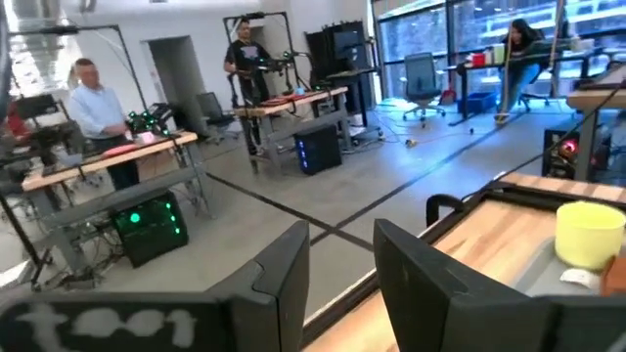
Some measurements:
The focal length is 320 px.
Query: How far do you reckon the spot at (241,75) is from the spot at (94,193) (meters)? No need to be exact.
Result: Approximately 1.93 m
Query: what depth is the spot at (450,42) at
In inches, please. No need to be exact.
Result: Approximately 202 in
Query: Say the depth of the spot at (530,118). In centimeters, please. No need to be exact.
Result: Approximately 447 cm
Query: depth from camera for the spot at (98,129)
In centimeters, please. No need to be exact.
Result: Approximately 279 cm
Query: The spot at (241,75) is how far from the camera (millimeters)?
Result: Approximately 3655 mm
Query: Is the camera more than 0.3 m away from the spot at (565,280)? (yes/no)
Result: Yes
